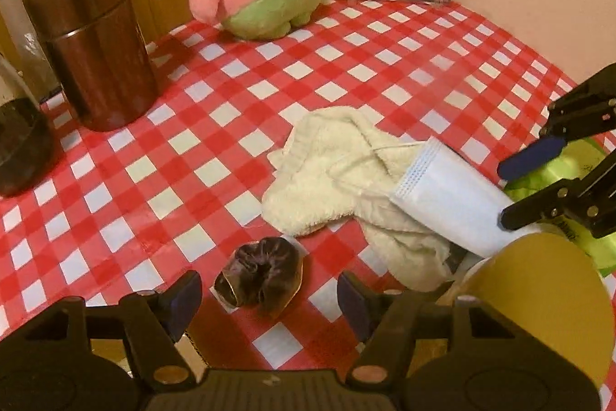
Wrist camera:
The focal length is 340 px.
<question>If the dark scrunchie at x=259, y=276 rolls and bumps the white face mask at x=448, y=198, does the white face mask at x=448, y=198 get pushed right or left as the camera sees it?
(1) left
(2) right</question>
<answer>(2)</answer>
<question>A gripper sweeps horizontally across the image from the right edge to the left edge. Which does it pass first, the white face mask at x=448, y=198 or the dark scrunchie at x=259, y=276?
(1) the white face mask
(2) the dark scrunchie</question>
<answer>(1)</answer>
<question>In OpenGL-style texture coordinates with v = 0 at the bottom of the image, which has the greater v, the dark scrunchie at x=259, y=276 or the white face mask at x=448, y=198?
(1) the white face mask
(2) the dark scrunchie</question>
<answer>(1)</answer>
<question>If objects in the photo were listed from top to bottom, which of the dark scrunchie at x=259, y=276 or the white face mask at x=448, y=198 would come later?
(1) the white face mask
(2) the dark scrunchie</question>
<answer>(2)</answer>
